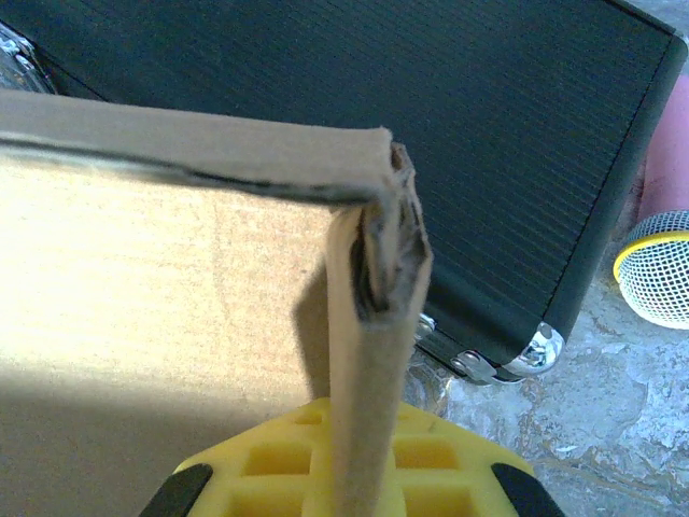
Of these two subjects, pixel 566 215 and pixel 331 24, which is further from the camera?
pixel 331 24

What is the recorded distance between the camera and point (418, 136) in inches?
6.28

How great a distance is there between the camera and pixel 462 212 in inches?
5.85

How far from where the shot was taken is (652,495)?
184mm

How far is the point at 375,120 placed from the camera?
16.0cm

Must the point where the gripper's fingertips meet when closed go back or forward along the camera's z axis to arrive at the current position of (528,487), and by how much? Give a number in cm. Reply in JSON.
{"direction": "back", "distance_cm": 3.6}

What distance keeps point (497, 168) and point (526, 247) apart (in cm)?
3.3

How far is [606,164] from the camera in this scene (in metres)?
0.168

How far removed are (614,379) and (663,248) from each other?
0.067 meters

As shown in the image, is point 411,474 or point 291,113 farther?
point 291,113

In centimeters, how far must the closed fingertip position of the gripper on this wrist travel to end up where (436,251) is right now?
6.8

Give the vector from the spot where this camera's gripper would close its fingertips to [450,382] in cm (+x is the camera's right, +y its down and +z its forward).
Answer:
(4.6, 2.1, 9.7)

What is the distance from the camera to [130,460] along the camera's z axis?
126 mm

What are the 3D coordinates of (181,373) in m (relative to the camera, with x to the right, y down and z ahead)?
(-0.042, 0.029, 0.108)

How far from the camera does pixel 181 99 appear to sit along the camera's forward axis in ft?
0.500

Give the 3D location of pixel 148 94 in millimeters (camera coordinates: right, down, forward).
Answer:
(-73, -61, 154)

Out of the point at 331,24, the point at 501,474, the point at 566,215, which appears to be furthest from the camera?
the point at 331,24

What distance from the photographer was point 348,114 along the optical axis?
6.25 inches

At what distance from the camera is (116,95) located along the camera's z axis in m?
0.161

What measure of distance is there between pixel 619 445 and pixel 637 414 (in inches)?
0.76

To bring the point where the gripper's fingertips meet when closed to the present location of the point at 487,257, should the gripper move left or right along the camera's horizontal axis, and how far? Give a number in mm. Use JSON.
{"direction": "right", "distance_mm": 47}

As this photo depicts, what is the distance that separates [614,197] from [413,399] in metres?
0.116

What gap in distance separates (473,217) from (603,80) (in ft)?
0.345

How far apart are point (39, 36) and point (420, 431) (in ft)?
0.647

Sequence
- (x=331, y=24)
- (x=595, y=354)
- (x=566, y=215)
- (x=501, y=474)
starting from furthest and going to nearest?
(x=595, y=354), (x=331, y=24), (x=566, y=215), (x=501, y=474)

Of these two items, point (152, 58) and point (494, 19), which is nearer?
point (152, 58)

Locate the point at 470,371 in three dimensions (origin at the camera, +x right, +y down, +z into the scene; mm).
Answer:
(48, 43, 160)
